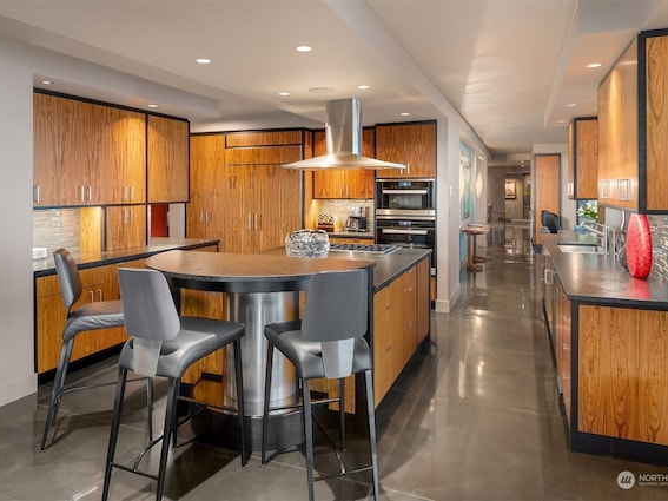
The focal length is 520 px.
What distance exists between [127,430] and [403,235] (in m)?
4.34

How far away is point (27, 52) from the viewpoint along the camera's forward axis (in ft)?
12.3

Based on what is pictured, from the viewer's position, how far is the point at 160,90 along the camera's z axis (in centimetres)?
524

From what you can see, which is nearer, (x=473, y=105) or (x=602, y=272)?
(x=602, y=272)

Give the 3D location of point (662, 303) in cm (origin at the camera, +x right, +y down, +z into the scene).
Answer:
(169, 27, 271)

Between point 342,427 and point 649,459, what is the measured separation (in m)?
1.65

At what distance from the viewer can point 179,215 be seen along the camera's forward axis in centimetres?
794

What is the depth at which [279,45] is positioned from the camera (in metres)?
3.19

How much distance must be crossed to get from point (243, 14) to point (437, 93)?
3.54 meters

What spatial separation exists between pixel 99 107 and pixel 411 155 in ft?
11.9

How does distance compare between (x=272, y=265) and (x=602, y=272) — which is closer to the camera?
(x=272, y=265)

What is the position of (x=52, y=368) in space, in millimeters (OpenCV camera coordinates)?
(-2181, 913, 4032)

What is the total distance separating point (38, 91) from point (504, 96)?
491 cm

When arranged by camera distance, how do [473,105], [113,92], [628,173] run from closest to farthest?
[628,173] < [113,92] < [473,105]

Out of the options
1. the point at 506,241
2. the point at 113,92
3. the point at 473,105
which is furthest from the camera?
the point at 506,241

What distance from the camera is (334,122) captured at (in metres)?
4.97

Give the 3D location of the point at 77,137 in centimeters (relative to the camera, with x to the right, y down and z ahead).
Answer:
(-230, -101, 466)

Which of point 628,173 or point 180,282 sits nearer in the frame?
point 180,282

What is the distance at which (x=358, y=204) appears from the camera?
24.6ft

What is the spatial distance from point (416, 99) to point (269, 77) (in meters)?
1.72

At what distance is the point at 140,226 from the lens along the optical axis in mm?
5806

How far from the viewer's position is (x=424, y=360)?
15.2 ft

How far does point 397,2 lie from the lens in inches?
127
